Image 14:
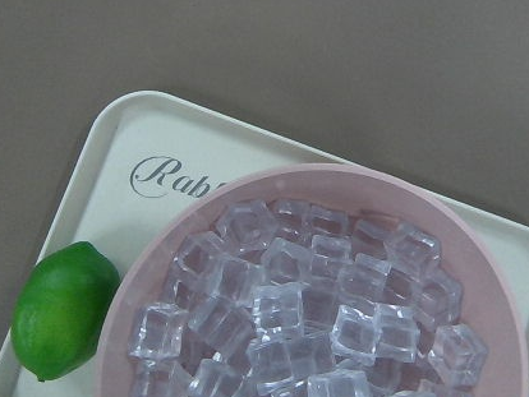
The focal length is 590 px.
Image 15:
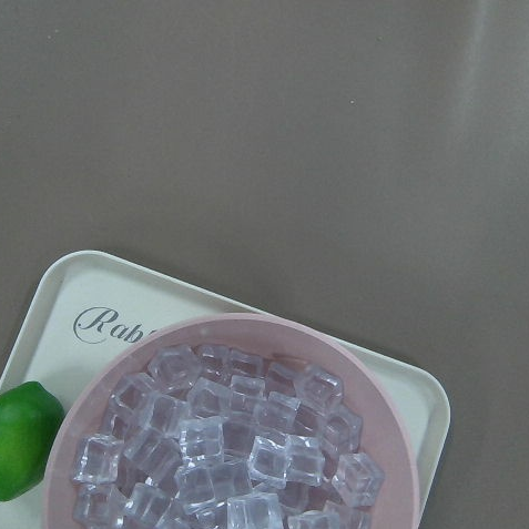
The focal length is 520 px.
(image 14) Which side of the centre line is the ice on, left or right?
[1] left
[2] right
[2]
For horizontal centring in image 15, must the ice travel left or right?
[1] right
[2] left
[2]
